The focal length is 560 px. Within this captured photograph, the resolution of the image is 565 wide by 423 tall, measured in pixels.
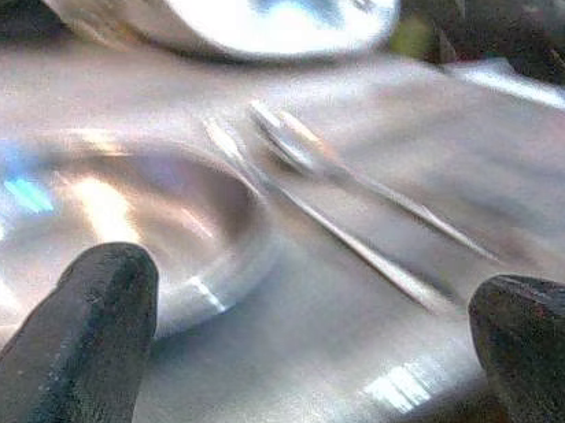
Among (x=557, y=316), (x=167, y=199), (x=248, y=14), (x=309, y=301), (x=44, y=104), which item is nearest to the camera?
(x=557, y=316)

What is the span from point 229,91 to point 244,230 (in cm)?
28.0

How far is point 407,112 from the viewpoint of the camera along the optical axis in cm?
47.3

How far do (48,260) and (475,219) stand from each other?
0.703ft

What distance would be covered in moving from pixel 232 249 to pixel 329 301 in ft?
0.154

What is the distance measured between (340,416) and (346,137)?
0.851 ft

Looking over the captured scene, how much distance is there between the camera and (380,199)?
31.6 centimetres

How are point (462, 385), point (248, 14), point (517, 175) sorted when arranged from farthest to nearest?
1. point (248, 14)
2. point (517, 175)
3. point (462, 385)

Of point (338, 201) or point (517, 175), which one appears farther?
point (517, 175)

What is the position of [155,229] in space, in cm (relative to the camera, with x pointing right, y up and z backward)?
(-5.8, -0.8, -25.5)

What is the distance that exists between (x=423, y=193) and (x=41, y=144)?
20.8 cm

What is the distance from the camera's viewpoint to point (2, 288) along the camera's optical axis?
0.716 ft

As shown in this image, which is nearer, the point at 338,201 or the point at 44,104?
the point at 338,201

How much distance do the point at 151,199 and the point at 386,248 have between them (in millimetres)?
116

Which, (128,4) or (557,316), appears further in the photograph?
(128,4)

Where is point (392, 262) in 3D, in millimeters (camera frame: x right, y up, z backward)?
(52, -24, -259)

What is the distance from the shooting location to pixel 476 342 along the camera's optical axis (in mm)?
102

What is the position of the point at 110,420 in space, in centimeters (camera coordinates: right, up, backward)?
(-2.4, -2.9, -7.6)

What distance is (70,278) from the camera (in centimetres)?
8.4

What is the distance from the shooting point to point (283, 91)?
507 millimetres

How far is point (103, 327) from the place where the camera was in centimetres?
7.3

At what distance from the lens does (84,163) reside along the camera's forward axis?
275mm

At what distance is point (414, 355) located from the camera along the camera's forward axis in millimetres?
205
